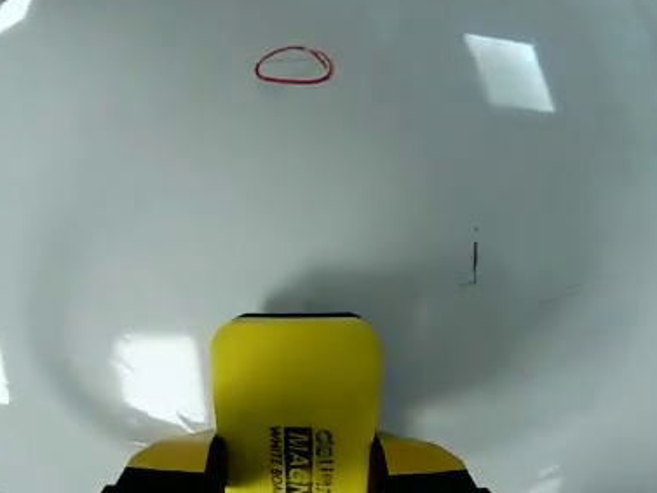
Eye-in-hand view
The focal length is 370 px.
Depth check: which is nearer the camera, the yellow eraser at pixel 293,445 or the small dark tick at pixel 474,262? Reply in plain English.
Of the yellow eraser at pixel 293,445 and the small dark tick at pixel 474,262, nearest the camera position is the yellow eraser.
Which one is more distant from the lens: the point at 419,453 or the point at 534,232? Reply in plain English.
Measured from the camera, the farther of the point at 419,453 and the point at 534,232 is the point at 534,232.
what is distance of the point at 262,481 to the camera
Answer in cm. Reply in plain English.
The z-distance from the camera to the point at 262,481 is 8.8 centimetres.
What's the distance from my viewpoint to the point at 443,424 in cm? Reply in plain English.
The point at 443,424 sits 13.9 centimetres from the camera.
